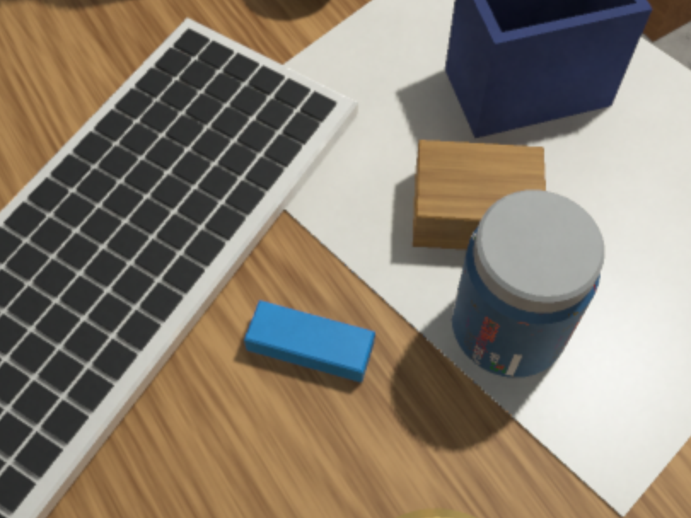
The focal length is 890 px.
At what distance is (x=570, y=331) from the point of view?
425 millimetres

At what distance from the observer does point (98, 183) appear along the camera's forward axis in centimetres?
50.5

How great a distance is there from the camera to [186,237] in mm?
488

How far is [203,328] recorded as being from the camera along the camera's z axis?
48.4 centimetres

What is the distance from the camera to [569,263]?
393mm

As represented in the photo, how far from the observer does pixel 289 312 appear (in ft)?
1.540
